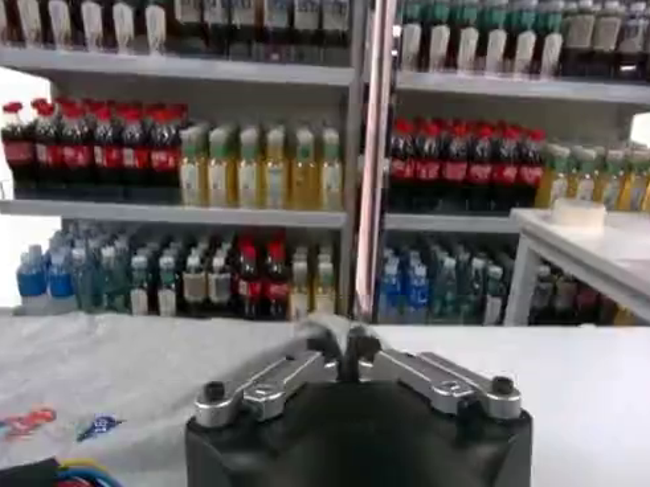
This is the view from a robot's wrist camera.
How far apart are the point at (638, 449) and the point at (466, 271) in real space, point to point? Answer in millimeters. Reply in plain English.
976 mm or so.
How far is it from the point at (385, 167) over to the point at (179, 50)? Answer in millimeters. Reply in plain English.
Estimated: 598 mm.
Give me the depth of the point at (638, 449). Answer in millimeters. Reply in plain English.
Approximately 274 mm.
